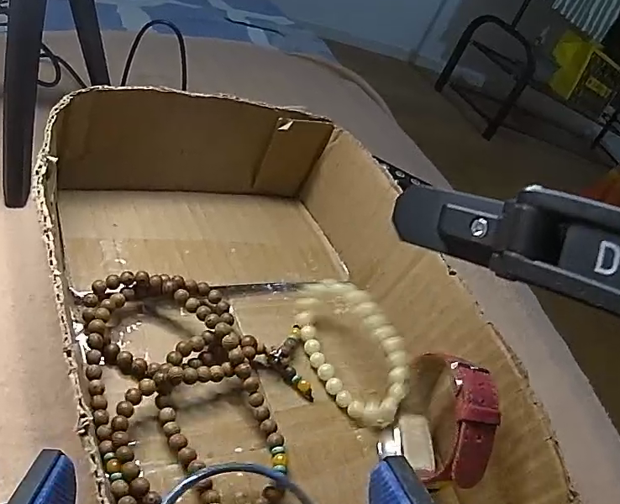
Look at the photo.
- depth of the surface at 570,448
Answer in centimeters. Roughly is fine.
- 29 cm.
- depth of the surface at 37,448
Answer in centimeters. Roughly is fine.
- 16 cm.
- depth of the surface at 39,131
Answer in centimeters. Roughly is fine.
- 30 cm.
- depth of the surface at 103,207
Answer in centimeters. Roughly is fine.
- 26 cm.
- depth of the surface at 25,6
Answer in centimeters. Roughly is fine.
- 21 cm.
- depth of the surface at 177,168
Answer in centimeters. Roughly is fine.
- 28 cm.
